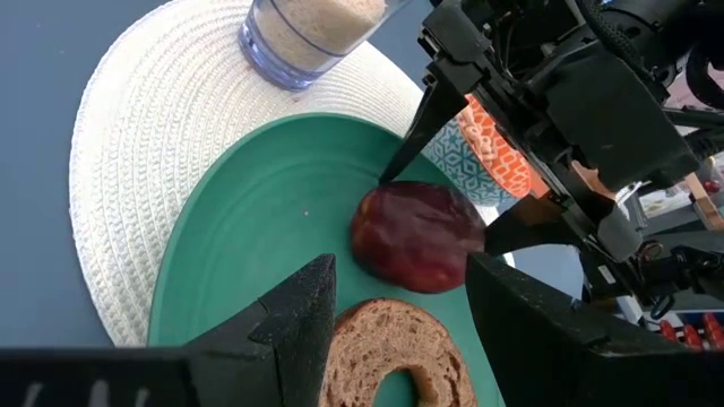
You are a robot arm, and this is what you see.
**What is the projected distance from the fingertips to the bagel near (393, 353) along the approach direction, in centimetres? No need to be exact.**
Roughly 5 cm ahead of the tips.

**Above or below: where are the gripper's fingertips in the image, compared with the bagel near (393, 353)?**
The gripper's fingertips appear above the bagel near (393, 353) in the image.

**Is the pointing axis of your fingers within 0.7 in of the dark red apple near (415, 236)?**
no

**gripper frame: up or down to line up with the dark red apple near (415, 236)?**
The gripper should go down.

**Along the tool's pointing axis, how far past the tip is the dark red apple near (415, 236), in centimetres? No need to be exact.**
Around 9 cm to go.

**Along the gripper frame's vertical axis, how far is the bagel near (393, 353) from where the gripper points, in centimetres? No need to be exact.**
Shift 8 cm down.

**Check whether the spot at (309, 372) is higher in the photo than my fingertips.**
No.

